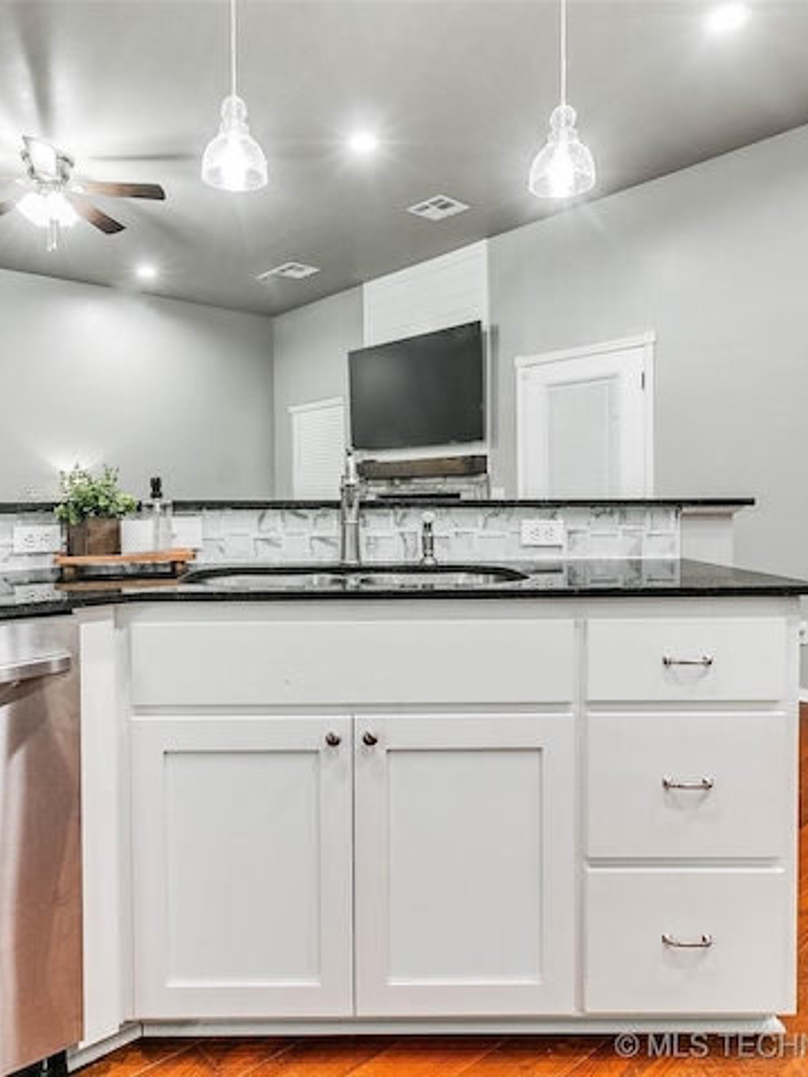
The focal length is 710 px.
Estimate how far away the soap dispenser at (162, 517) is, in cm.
168.5
